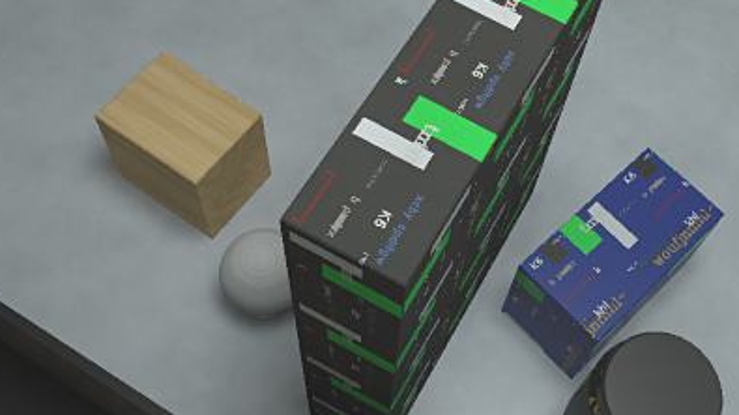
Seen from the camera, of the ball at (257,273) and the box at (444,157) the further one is the ball.
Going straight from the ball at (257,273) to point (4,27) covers 29.7 cm.
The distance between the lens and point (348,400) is 54.2 cm.
